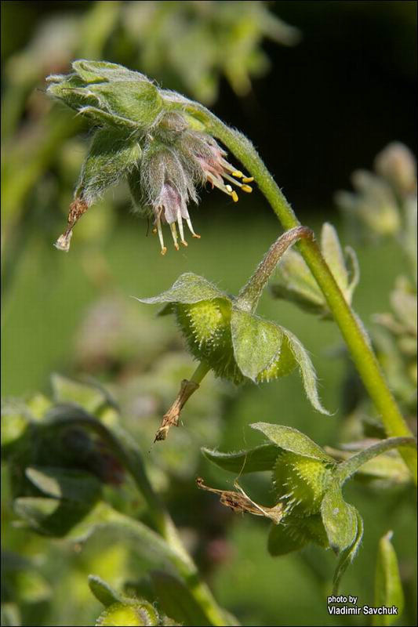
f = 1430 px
1. How long is the spiny seed capsule at (219, 341), measured along its longest visible side (mm)? No need to be exact.
12
2. The spiny seed capsule at (219, 341) — depth (mm)? No need to be exact.
134
